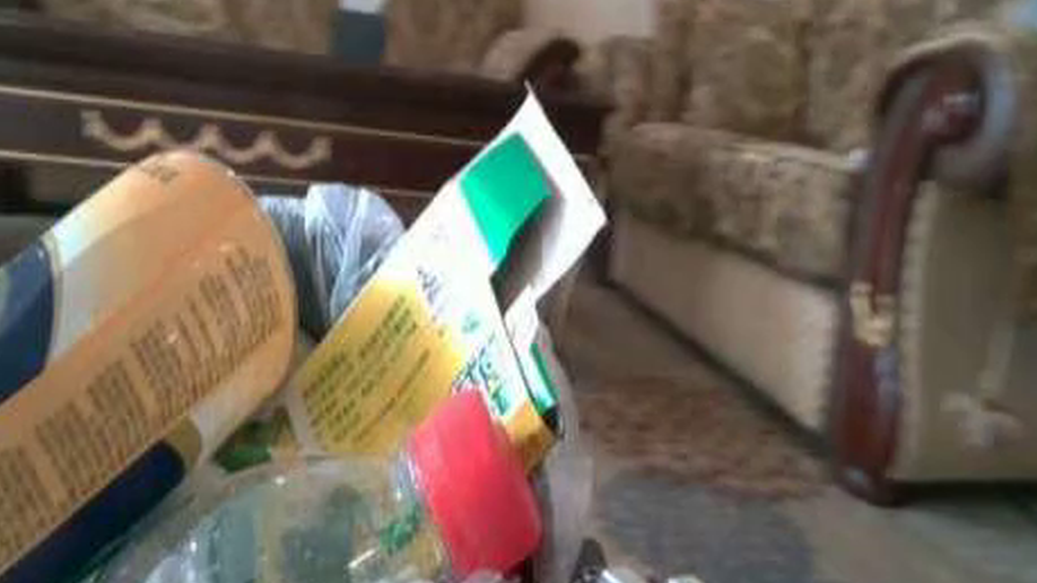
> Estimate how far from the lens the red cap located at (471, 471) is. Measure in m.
0.16
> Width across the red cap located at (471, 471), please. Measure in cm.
2
